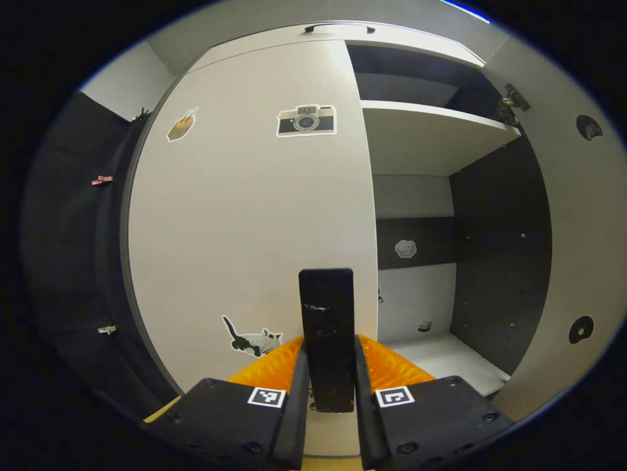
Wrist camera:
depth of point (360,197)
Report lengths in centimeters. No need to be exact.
15 centimeters
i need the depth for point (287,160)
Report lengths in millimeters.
153 millimeters
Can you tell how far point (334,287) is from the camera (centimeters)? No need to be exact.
11 centimeters
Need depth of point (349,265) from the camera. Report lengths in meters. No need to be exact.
0.14 meters
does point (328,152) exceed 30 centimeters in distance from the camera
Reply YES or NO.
NO
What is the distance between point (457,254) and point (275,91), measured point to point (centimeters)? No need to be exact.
50 centimeters
